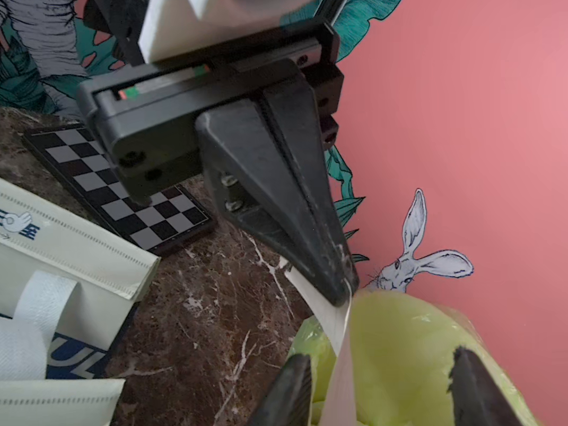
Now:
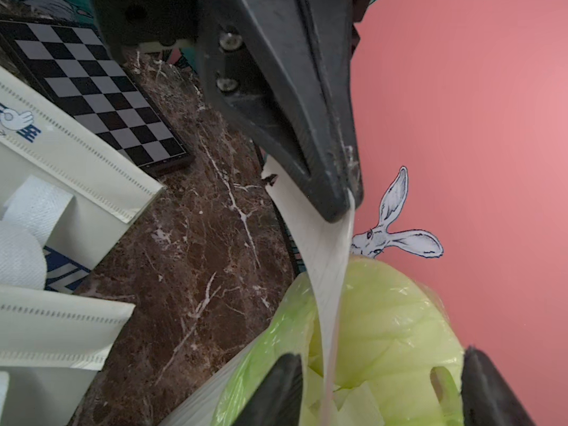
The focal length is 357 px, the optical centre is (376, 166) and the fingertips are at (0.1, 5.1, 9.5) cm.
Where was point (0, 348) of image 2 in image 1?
out of view
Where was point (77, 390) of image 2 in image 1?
out of view
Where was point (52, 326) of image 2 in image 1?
[44, 414]
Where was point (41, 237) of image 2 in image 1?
[48, 327]
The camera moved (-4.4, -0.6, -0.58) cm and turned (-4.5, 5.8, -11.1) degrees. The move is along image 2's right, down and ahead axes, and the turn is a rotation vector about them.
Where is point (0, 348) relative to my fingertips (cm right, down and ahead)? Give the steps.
In image 1: out of view, so can't triangulate
Depth by eye ≈ 16.3 cm
Right of the camera ≈ -17.3 cm
Down from the camera ≈ 7.8 cm
Offset = (right, down, depth) - fingertips = (-17.3, 7.8, 16.3) - (0.1, 5.1, 9.5) = (-17.4, 2.7, 6.8) cm
Would closing now pinch that exact spot? no
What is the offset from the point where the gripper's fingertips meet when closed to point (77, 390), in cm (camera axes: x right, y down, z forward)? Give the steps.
In image 1: out of view, so can't triangulate
Depth by eye ≈ 19.5 cm
Right of the camera ≈ -16.4 cm
Down from the camera ≈ 11.5 cm
Offset = (right, down, depth) - fingertips = (-16.4, 11.5, 19.5) - (0.1, 5.1, 9.5) = (-16.5, 6.4, 10.0) cm
Would closing now pinch that exact spot? no
